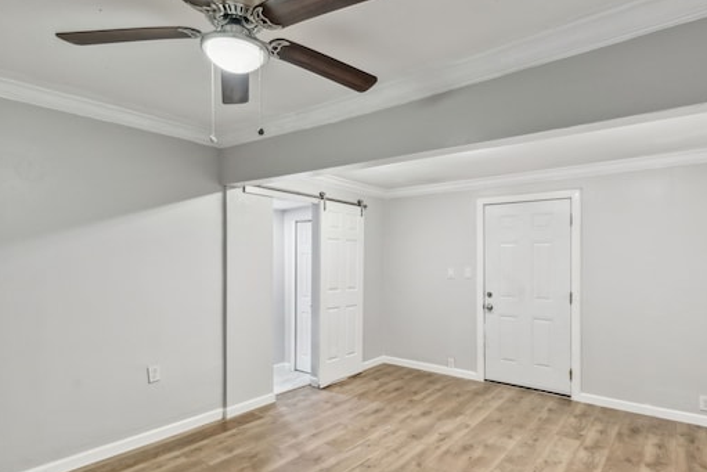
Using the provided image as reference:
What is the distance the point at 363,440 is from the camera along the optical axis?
10.2 ft

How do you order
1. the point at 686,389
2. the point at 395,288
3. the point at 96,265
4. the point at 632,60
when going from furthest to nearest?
the point at 395,288, the point at 686,389, the point at 96,265, the point at 632,60

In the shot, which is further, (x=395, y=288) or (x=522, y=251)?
(x=395, y=288)

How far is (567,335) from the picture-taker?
4.02 m

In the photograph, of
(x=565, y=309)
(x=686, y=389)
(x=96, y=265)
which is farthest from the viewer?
(x=565, y=309)

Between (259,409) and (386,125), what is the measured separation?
2838 mm

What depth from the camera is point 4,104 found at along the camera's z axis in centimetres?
253

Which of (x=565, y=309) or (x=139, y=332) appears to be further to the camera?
(x=565, y=309)

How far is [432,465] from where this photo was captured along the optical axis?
2.72 m

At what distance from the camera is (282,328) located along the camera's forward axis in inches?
212

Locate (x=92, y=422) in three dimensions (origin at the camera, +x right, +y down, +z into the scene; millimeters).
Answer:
(-1778, 1278, 2793)

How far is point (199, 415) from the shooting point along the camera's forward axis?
11.1 feet

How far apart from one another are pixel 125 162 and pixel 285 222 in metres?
2.50

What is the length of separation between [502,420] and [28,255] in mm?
3740

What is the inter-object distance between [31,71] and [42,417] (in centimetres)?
206

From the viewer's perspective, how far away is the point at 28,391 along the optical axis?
2.53 m

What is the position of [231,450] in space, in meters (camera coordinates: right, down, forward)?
(-0.89, 1.58, 2.97)

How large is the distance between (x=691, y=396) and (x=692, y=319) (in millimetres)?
666

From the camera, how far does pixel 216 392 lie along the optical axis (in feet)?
11.6

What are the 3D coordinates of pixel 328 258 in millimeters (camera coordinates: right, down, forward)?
(-272, 256, 4561)

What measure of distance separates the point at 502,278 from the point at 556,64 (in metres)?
2.98

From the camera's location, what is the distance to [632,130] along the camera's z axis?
2.85 m
